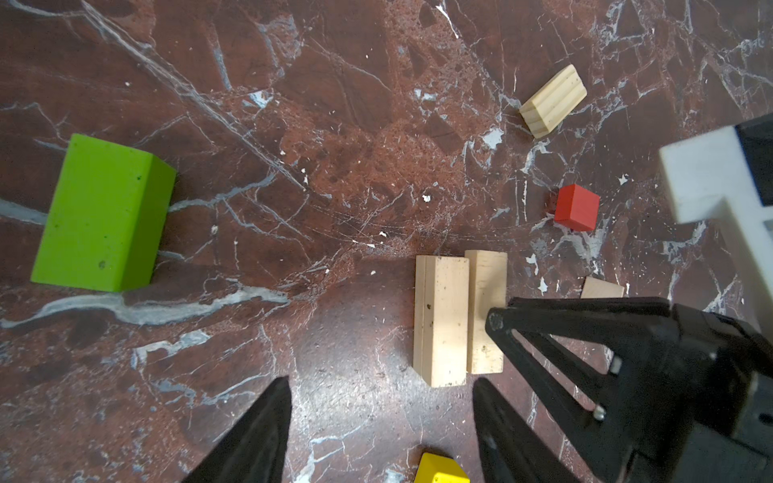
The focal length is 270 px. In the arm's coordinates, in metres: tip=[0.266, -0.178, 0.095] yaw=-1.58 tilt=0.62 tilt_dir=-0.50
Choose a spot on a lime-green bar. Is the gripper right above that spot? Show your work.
Lime-green bar: pixel (100, 240)
Where the gripper would land: (339, 334)
Offset right in the picture ~ -0.111 m
Offset up in the picture ~ 0.054 m
Picture right, in the arm's axes = (cos(yaw), sin(yaw)) = (cos(-1.58), sin(-1.58)) = (-0.009, -1.000)
Picture up, in the arm's axes = (-sin(yaw), cos(yaw)) = (1.000, -0.009)
Move = offset right * picture right + offset up * picture up = -0.111 * (-0.009, -1.000) + 0.054 * (1.000, -0.009) = (0.055, 0.111) m
Target = tip + move = (0.266, -0.178) + (0.055, 0.111) = (0.321, -0.067) m
Length of the move = sqrt(0.055**2 + 0.111**2) = 0.124 m
Lined up (within 0.02 m)? 0.124 >= 0.02, so no
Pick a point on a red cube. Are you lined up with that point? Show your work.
Red cube: pixel (578, 202)
Where the gripper would land: (339, 334)
Offset right in the picture ~ 0.198 m
Offset up in the picture ~ 0.089 m
Picture right, in the arm's axes = (cos(yaw), sin(yaw)) = (cos(-1.58), sin(-1.58)) = (-0.009, -1.000)
Picture up, in the arm's axes = (-sin(yaw), cos(yaw)) = (1.000, -0.009)
Move = offset right * picture right + offset up * picture up = 0.198 * (-0.009, -1.000) + 0.089 * (1.000, -0.009) = (0.087, -0.199) m
Target = tip + move = (0.266, -0.178) + (0.087, -0.199) = (0.353, -0.377) m
Length of the move = sqrt(0.087**2 + (-0.199)**2) = 0.217 m
Lined up (within 0.02 m)? 0.217 >= 0.02, so no
